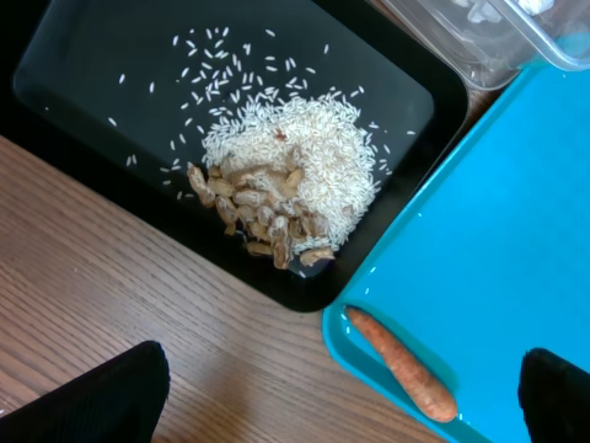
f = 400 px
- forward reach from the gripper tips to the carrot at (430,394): 146 mm
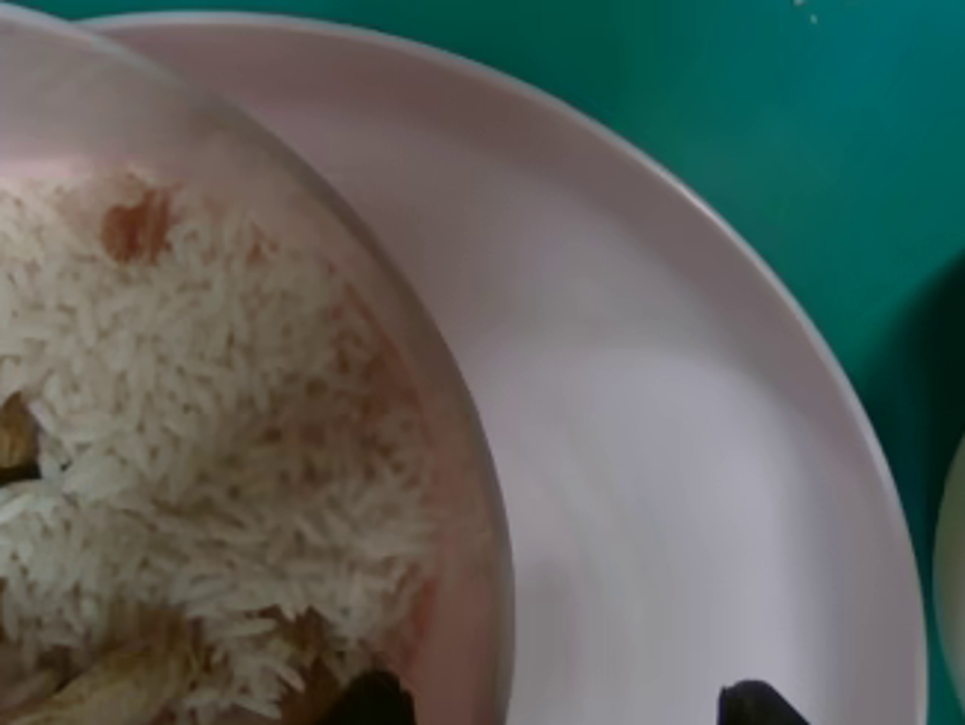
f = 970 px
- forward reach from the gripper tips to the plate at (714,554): 52 mm
